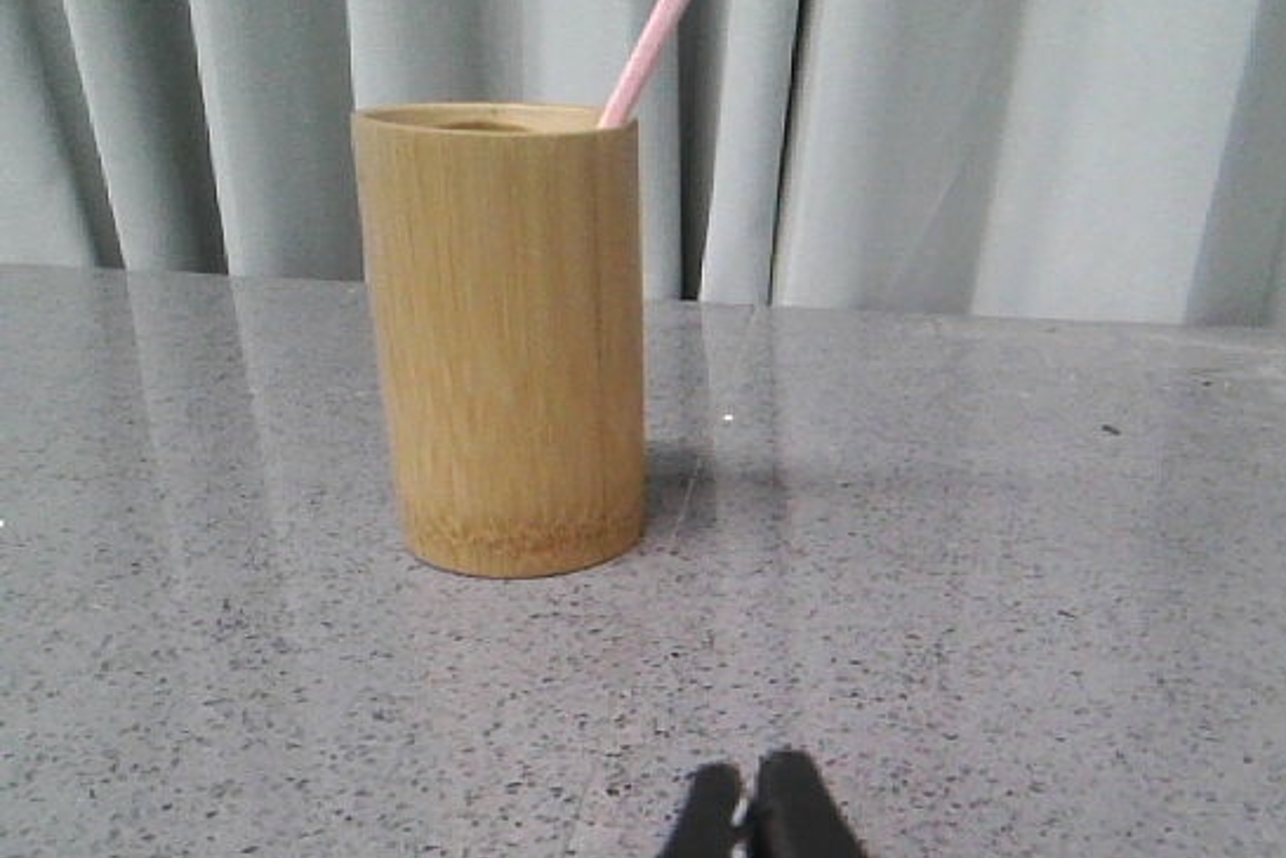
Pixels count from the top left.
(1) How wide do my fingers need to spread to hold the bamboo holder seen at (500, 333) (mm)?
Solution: around 76 millimeters
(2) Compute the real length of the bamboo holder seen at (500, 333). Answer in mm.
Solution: around 146 millimeters
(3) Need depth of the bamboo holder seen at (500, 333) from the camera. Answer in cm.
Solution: around 31.7 centimeters
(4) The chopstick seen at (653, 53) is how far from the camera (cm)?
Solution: around 31.9 centimeters
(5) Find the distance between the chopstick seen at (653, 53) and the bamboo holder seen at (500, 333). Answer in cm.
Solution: around 8.8 centimeters
